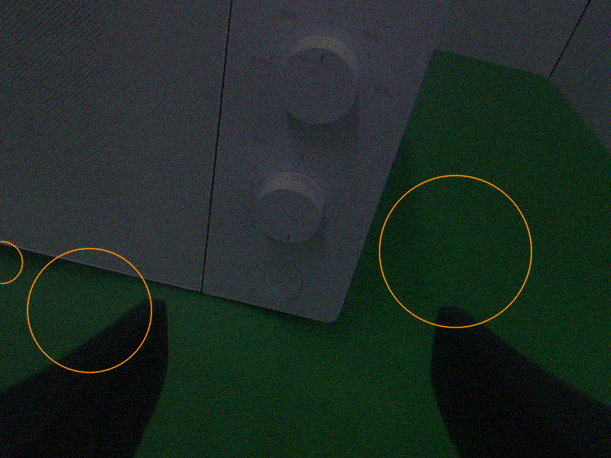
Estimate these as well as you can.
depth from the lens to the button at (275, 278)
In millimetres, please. 317 mm.
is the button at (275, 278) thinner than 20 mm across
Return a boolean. False
